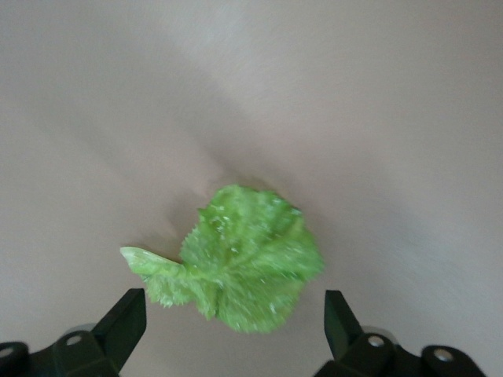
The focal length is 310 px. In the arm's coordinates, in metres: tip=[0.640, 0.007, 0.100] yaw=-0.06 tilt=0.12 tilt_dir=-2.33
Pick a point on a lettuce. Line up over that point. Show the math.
Lettuce: pixel (247, 255)
Spot straight below the gripper: (250, 245)
Offset right in the picture ≈ -0.003 m
Offset up in the picture ≈ -0.009 m
Picture right, in the arm's axes = (cos(yaw), sin(yaw)) = (cos(-0.06), sin(-0.06)) = (0.998, -0.060)
Picture up, in the arm's axes = (-sin(yaw), cos(yaw)) = (0.060, 0.998)
Move = offset right × picture right + offset up × picture up = -0.003 × (0.998, -0.060) + (-0.009) × (0.060, 0.998) = (-0.004, -0.009) m
Target = tip + move = (0.640, 0.007) + (-0.004, -0.009) = (0.636, -0.002) m
Length of the move = √((-0.004)² + (-0.009)²) = 0.010 m
Already lined up (within 0.02 m)? 0.010 < 0.02, so yes
